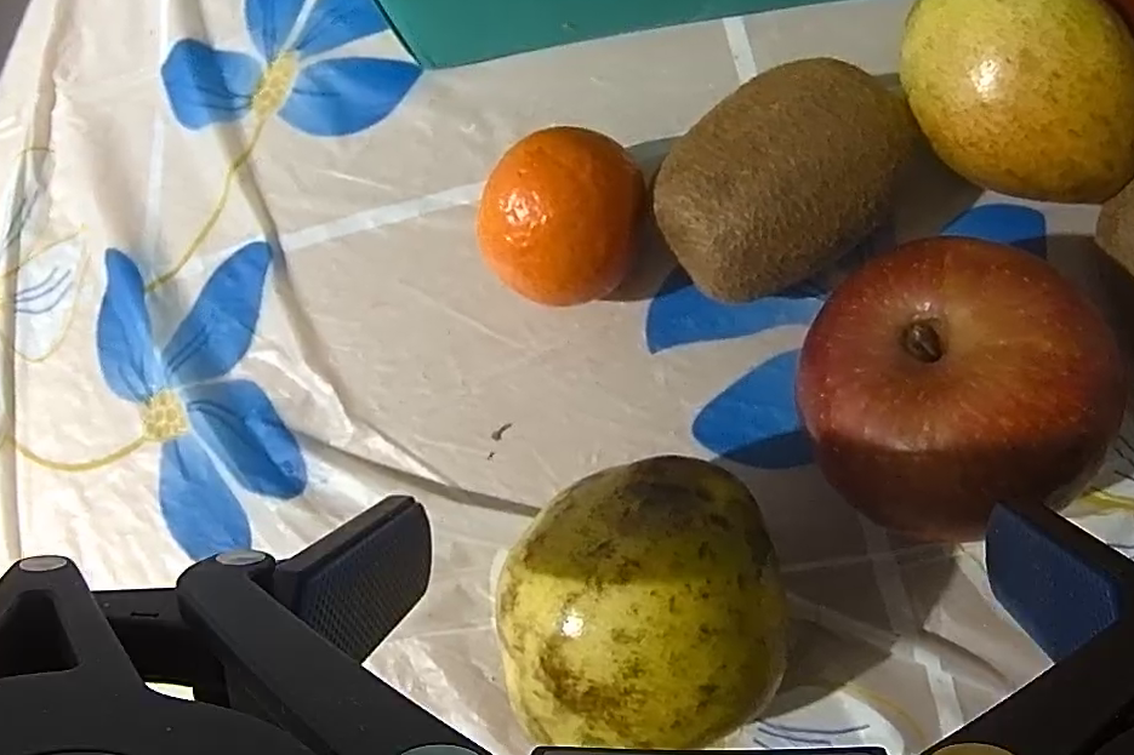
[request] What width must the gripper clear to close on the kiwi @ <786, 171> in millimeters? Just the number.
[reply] 46
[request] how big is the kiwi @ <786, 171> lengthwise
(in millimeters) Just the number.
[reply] 65
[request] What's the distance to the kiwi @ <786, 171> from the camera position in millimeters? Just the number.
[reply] 201
